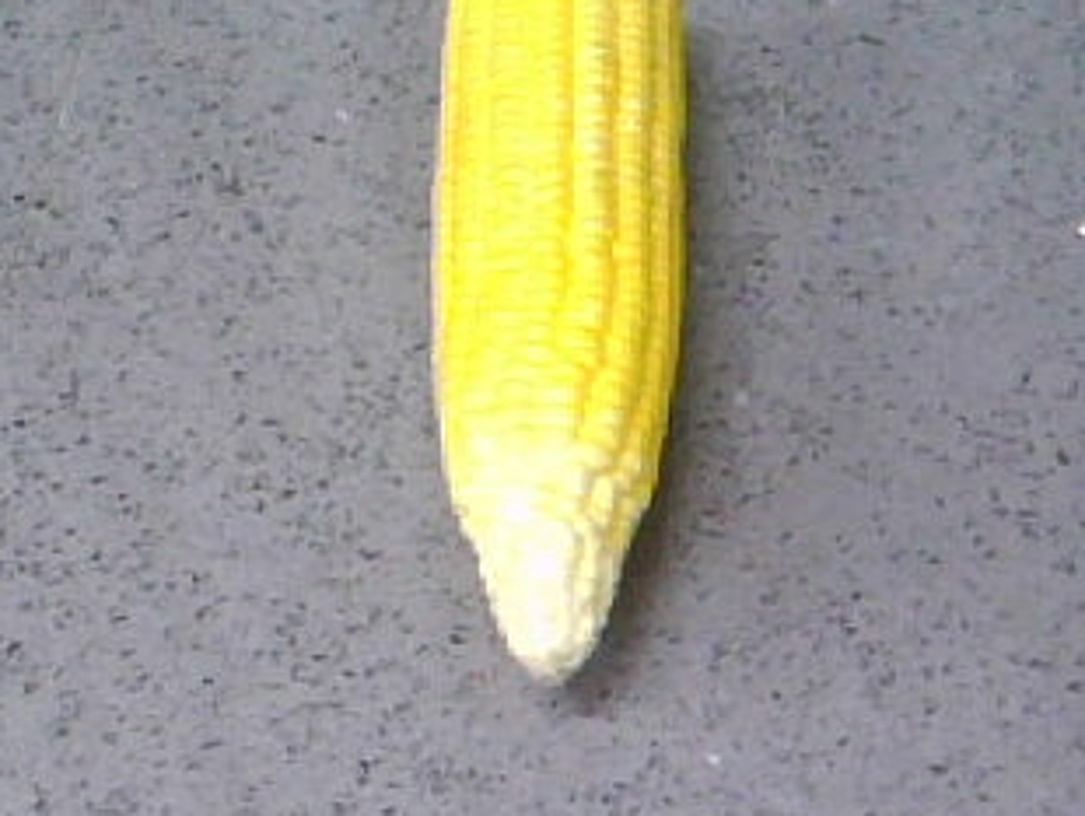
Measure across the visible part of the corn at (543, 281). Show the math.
Actual size ≈ 4.5 cm
Opposite edges: (437, 279), (682, 284)
Apparent size = √((682 − 437)² + (284 − 279)²) = 245 px
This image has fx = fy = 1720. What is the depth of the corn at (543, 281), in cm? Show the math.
Distance from the camera = focal length × actual size / apparent size = 1720 × 4.5 / 245 = 31.6 cm
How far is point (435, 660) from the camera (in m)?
0.308
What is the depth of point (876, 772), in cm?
29.4
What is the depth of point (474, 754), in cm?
29.7
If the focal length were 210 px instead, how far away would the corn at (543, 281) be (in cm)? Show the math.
Distance from the camera = focal length × actual size / apparent size = 210 × 4.5 / 245 = 3.9 cm
